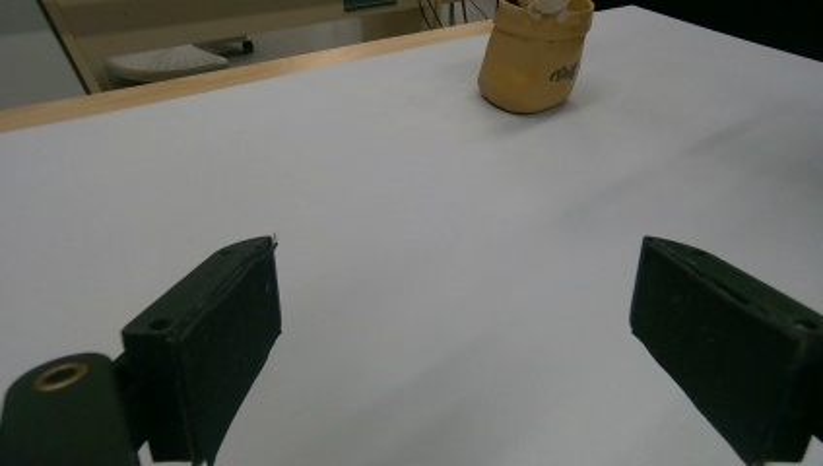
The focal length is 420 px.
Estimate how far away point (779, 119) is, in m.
0.360
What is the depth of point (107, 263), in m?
0.218
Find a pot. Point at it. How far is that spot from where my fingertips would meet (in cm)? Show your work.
Where the fingertips would meet: pixel (447, 260), depth ≈ 11.4 cm
Pot: pixel (534, 57), depth ≈ 31.9 cm
Ahead = object depth − fingertip depth = 31.9 − 11.4 = 20.5 cm
Right of the fingertips ≈ 8.3 cm
Down from the fingertips ≈ -14.1 cm
Total distance = √(ahead² + right² + down²) = √(20.5² + 8.3² + (-14.1)²) = 26.2 cm
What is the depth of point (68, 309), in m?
0.196
